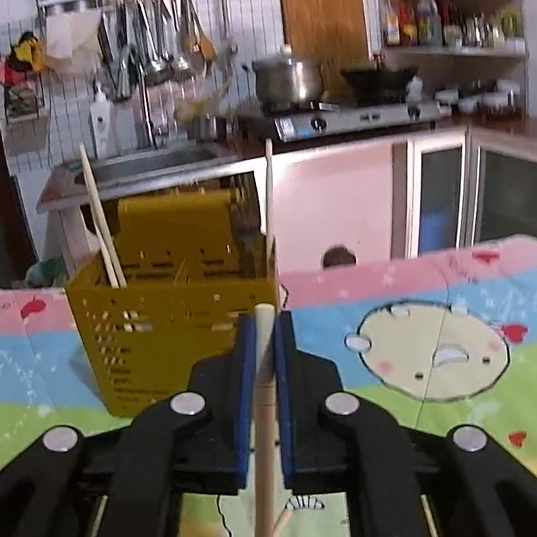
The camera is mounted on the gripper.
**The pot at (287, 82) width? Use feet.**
0.8 feet

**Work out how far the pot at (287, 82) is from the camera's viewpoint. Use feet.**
4.4 feet

